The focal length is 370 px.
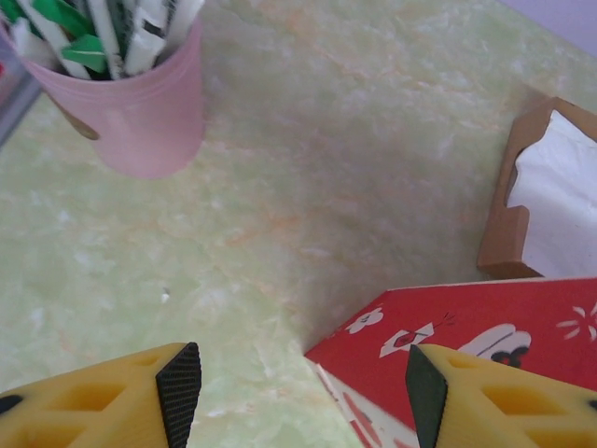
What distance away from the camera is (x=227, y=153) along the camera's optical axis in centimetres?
36.7

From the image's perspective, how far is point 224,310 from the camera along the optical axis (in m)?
0.34

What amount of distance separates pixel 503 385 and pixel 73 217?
35.0 cm

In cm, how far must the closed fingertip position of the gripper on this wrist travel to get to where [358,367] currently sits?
16.1

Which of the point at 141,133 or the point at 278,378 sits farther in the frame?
the point at 278,378

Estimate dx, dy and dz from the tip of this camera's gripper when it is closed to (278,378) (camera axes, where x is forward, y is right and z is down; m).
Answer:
(0.238, -0.019, 0.111)

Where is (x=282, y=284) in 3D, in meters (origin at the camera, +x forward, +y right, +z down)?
(0.352, -0.016, 0.058)

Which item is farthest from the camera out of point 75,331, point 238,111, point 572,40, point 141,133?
point 572,40

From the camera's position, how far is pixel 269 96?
0.39 metres

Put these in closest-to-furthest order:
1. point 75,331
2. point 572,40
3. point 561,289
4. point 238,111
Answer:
point 561,289 < point 75,331 < point 238,111 < point 572,40

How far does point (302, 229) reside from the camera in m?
0.37

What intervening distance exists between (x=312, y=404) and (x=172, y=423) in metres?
0.29

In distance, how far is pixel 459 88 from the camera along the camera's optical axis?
45.3 cm

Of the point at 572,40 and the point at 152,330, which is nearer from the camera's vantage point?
the point at 152,330

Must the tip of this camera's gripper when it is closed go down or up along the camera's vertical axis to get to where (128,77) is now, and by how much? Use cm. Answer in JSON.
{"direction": "up", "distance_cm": 11.1}

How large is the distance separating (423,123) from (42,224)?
40.4 cm

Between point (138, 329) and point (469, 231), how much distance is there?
0.36m

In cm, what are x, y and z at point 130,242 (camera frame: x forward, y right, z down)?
(32.9, -15.2, 1.7)

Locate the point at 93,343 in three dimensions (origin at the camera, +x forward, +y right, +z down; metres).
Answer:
(0.306, -0.173, 0.100)

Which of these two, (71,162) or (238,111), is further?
(238,111)

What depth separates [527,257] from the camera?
15.27 inches

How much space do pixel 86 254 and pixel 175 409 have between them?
28.8 cm

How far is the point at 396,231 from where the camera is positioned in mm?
392

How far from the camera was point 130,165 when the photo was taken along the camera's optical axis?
0.31m

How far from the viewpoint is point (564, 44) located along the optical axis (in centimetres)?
51.3

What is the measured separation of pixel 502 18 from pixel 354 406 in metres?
0.53

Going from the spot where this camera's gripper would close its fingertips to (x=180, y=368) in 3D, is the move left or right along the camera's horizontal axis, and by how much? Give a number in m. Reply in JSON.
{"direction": "left", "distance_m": 0.027}
